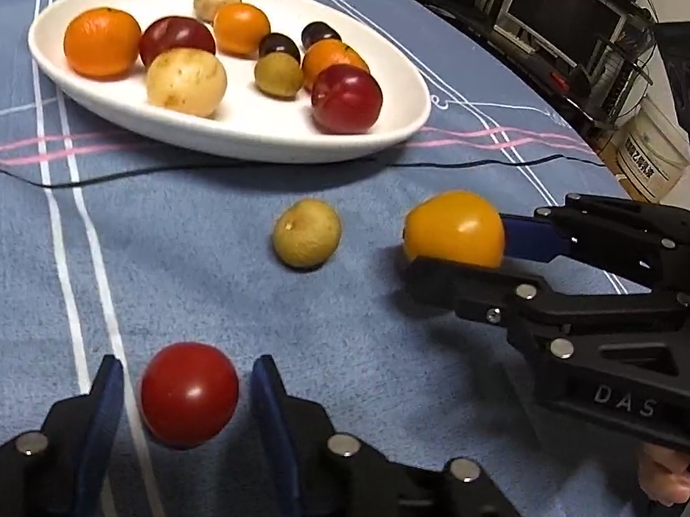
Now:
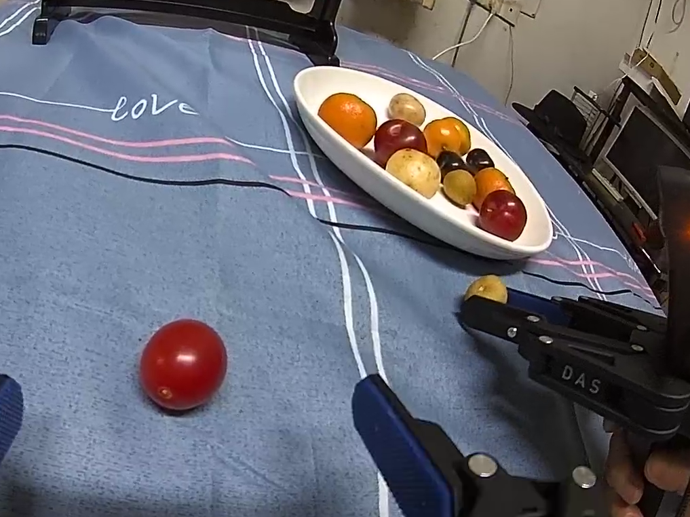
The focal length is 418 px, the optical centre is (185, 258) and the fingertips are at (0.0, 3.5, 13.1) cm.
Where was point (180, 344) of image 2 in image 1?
out of view
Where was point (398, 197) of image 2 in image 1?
[145, 123]
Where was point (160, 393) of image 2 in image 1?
out of view
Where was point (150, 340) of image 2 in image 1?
out of view
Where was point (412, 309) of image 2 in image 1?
[182, 280]
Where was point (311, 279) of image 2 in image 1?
[20, 281]
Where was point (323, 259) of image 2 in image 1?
[31, 250]
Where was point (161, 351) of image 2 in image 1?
out of view
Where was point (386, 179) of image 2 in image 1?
[119, 105]
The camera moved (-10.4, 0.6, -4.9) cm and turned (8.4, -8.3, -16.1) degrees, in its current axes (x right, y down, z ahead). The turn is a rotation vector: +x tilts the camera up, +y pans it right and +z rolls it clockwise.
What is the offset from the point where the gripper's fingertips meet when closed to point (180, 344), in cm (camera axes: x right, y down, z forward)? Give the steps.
Match in image 1: out of view, so can't triangulate
Depth by eye ~ 13.5 cm
Right of the camera = (x - centre x) * depth / focal length = (180 - 185) * 13.5 / 418 = -0.2 cm
Down from the camera = (y - centre y) * depth / focal length = (344 - 258) * 13.5 / 418 = 2.8 cm
Offset = (right, down, depth) - fingertips = (-0.2, 2.8, 13.5) - (0.0, 3.5, 13.1) = (-0.2, -0.7, 0.4) cm
Between the fingers? maybe
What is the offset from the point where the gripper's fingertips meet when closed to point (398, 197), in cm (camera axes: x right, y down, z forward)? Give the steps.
Match in image 1: (145, 123)
Lens distortion: too large to triangulate
Depth by eye ~ 21.9 cm
Right of the camera ~ 12.4 cm
Down from the camera ~ -3.5 cm
Offset = (right, down, depth) - fingertips = (12.4, -3.5, 21.9) - (0.0, 3.5, 13.1) = (12.4, -7.0, 8.8) cm
Between the fingers? no
